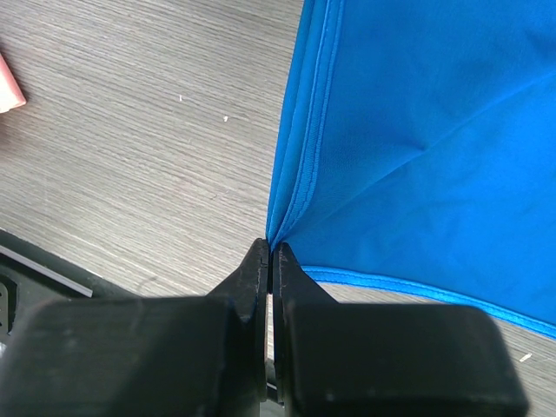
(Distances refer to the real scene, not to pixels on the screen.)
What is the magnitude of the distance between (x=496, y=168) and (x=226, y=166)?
15.9 centimetres

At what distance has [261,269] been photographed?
4.17 inches

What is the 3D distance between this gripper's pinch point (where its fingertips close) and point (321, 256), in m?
0.040

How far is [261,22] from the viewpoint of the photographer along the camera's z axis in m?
0.199

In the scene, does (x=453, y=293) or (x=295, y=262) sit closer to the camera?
(x=295, y=262)

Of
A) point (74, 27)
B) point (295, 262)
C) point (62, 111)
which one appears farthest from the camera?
point (62, 111)

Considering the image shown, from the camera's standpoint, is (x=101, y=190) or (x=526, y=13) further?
(x=101, y=190)

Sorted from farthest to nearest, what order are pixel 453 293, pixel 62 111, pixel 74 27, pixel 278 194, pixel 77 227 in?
pixel 77 227 > pixel 62 111 > pixel 74 27 > pixel 453 293 > pixel 278 194

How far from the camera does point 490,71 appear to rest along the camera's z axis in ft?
0.496

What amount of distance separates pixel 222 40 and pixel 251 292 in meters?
0.175

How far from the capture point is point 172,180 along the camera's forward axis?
250 millimetres

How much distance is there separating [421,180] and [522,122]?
0.166 ft

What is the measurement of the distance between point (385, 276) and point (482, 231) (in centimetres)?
5.6

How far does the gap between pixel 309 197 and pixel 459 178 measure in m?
0.079

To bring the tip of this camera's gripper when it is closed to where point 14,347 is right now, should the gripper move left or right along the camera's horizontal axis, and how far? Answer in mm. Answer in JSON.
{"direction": "left", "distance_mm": 23}

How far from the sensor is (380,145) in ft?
0.539

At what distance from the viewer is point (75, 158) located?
0.875 ft

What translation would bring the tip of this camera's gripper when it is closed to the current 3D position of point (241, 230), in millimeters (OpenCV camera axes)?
(-25, -2, 98)

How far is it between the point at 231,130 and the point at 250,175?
3.2 cm

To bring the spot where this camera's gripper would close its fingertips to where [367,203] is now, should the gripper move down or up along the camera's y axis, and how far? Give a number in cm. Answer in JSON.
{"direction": "up", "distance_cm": 2.0}

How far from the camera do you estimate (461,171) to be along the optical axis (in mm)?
169

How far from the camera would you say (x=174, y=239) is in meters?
0.267

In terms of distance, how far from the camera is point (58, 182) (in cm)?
27.9

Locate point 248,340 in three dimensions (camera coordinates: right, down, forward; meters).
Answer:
(-0.004, 0.020, 0.050)

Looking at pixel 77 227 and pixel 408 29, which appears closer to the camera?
pixel 408 29

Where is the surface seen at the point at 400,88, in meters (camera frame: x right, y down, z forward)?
(0.057, -0.057, 0.160)

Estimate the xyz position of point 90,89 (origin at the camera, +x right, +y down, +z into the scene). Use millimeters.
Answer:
(-136, -86, 243)
